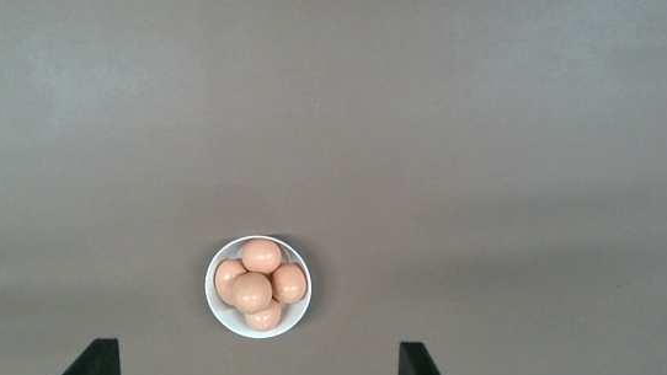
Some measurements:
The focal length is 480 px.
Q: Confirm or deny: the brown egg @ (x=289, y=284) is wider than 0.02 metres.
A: yes
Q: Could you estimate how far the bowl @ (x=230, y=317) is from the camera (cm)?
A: 54.2
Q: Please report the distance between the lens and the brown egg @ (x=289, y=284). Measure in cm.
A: 52.2
